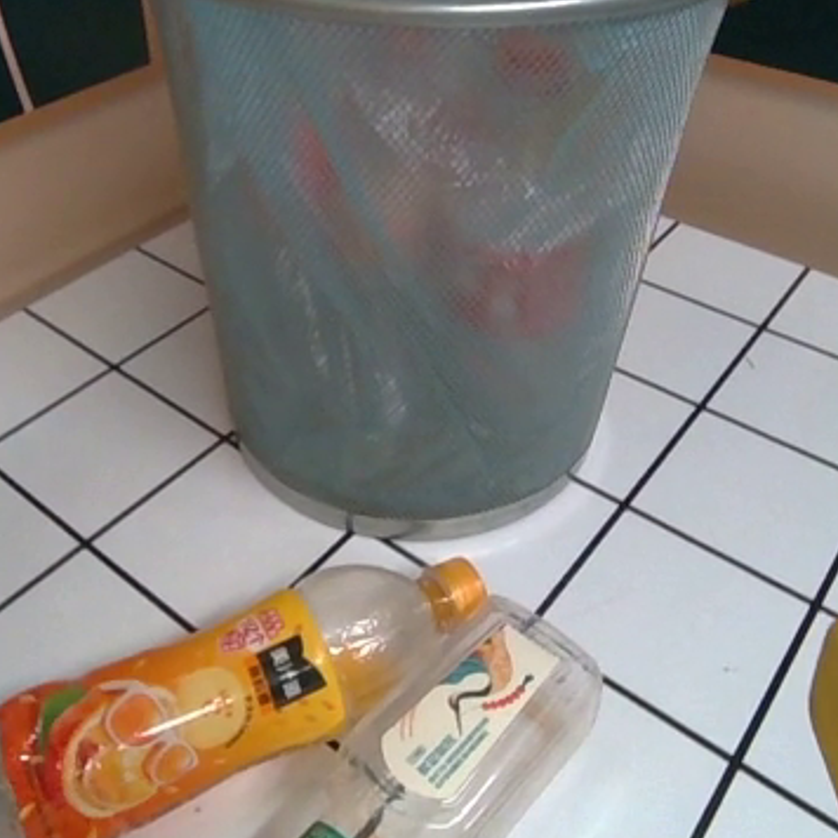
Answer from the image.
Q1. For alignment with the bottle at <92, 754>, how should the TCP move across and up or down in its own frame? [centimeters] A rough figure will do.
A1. Left: 9 centimetres, then down: 21 centimetres.

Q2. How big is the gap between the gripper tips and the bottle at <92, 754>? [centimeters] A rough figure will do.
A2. 28 centimetres.

